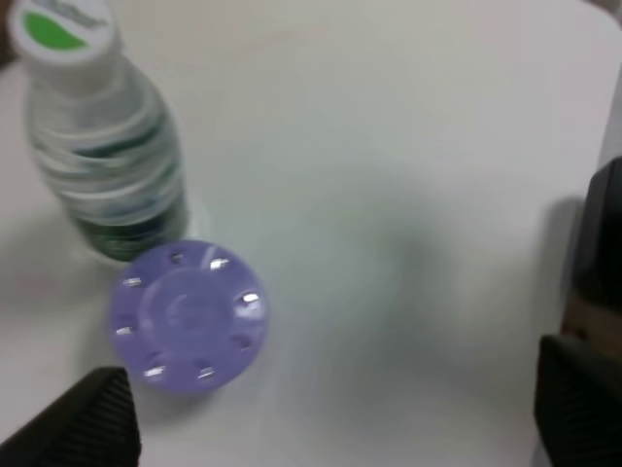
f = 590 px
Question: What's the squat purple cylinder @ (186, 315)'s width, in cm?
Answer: About 7.1 centimeters across.

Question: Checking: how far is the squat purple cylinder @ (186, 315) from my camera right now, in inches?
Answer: Approximately 10.8 inches.

